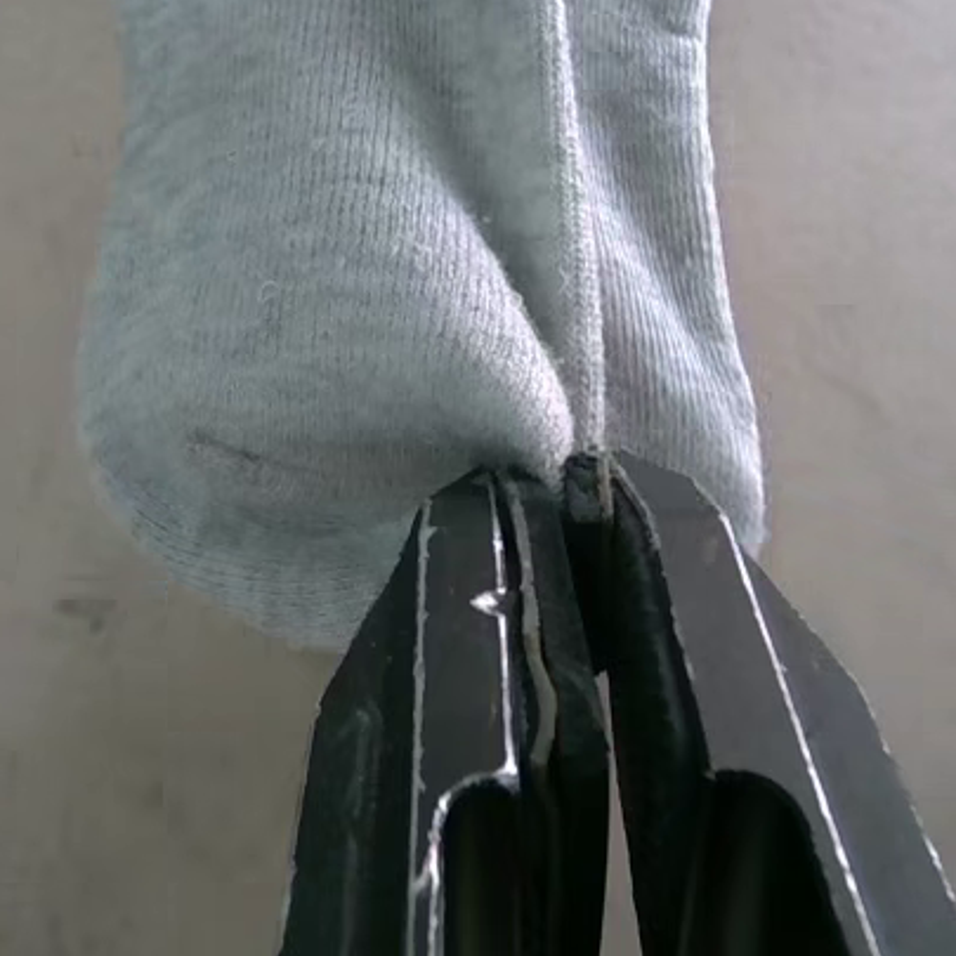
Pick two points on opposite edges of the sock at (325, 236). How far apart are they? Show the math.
True span ≈ 8.2 cm
Edge pixels: (105, 236), (718, 236)
Span in the image = 718 − 105 = 613 px
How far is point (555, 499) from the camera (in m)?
0.088
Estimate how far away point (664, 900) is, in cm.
6.2
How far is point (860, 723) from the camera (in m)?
0.061
